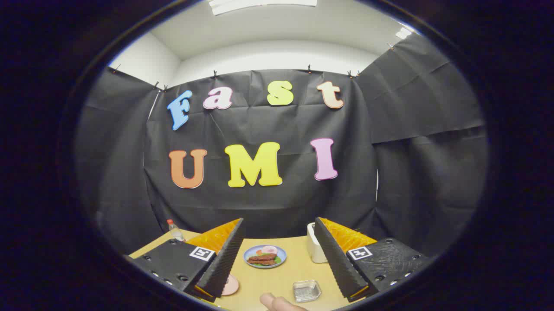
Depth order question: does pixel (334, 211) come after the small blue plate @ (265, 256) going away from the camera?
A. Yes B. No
A

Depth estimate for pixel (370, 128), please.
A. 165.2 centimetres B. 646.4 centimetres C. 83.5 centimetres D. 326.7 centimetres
C

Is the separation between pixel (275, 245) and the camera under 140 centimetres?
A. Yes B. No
A

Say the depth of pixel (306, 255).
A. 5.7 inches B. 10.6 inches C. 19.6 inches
C

